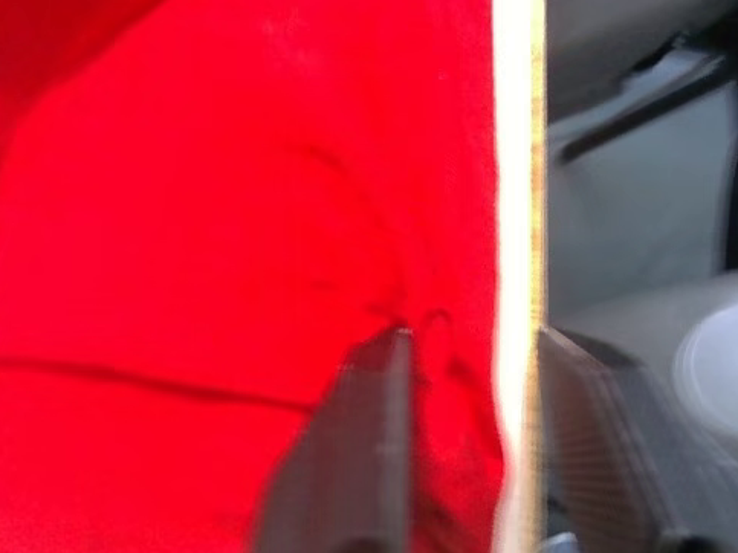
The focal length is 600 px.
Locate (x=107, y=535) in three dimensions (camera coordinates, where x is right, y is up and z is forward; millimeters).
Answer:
(-37, -36, 85)

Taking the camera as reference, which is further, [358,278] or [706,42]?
[706,42]

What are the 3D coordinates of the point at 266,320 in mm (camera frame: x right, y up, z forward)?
(-17, -7, 101)

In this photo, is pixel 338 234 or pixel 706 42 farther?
pixel 706 42

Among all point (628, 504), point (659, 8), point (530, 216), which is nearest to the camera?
point (628, 504)

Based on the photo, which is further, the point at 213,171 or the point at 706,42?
the point at 706,42

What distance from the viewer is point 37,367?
0.098 meters

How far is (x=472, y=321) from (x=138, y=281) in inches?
2.19

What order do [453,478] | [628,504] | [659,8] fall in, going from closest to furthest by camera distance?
[628,504], [453,478], [659,8]

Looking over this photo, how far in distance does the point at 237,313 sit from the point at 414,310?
3.0cm

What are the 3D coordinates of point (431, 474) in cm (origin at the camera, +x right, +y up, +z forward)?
(0.9, -2.8, 8.4)

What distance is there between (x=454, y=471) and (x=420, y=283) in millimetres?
30

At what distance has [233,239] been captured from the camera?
0.106 meters

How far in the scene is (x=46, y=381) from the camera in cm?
9.7

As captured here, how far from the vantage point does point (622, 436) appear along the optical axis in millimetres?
65

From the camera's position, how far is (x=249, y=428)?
3.71 inches

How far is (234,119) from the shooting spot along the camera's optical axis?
4.39 inches

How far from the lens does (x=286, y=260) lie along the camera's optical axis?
104mm

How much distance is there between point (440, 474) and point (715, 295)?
9.28 inches

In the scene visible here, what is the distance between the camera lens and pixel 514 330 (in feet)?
0.319

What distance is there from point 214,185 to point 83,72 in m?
0.035

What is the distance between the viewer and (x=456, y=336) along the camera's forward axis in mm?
93

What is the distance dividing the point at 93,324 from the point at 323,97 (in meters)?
0.055
